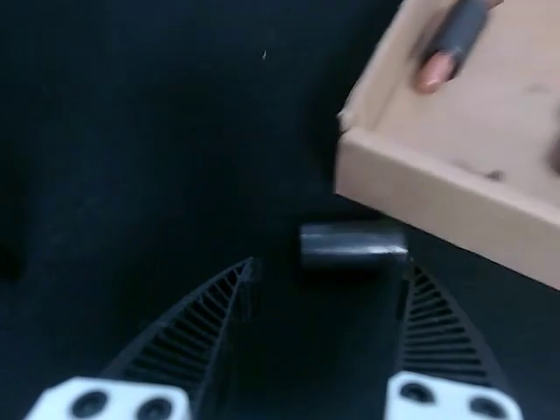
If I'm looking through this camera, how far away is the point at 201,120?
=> Roughly 8.1 inches.
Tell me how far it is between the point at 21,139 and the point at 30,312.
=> Roughly 3.7 inches.
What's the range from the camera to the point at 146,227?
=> Roughly 7.1 inches.
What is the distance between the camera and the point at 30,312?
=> Roughly 6.6 inches.
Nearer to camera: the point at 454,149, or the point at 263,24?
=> The point at 454,149.
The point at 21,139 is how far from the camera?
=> Roughly 8.2 inches.
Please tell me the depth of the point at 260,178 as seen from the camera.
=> Roughly 7.4 inches.
